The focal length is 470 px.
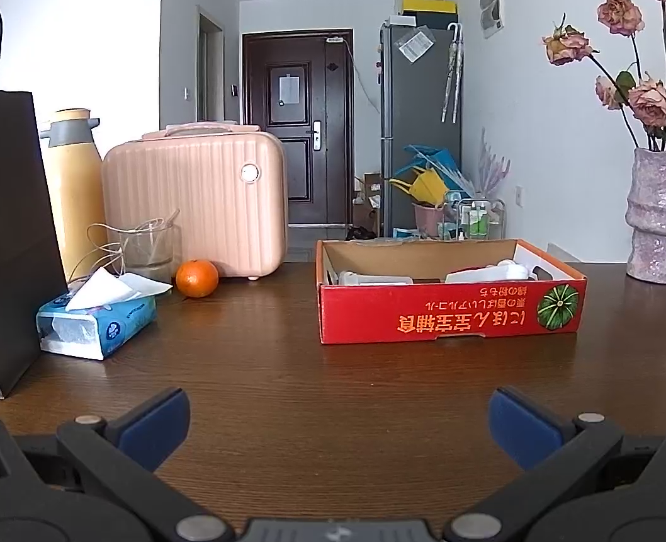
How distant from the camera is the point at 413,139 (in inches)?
126.19

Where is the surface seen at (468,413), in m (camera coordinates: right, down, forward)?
(0.118, 0.124, 0.387)

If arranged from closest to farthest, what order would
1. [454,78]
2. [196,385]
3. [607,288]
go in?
[196,385]
[607,288]
[454,78]

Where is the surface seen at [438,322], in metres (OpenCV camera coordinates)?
(0.119, 0.058, 0.523)

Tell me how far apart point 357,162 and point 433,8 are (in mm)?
2123

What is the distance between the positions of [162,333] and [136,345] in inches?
1.64

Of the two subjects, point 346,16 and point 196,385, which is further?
point 346,16

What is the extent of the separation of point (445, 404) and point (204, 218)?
0.486m

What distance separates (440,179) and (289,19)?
2.940 meters

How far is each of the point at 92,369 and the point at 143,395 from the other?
9.5 cm

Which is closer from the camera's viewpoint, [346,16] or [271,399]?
[271,399]

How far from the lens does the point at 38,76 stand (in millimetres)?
2633

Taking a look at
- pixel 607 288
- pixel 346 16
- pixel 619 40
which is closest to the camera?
pixel 607 288

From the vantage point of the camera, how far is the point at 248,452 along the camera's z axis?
1.123 ft

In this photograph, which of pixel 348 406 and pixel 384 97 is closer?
pixel 348 406

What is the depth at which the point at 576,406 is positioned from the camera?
0.381 meters

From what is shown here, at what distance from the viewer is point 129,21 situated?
2.542 meters

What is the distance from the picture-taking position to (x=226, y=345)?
1.740 ft

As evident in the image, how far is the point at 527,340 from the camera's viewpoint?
20.54 inches

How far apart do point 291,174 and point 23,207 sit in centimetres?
461.4

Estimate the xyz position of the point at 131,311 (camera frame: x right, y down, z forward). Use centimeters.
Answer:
(-24.3, 4.8, 53.1)

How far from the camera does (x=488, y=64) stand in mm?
2401

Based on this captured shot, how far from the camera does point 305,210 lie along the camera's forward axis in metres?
5.109
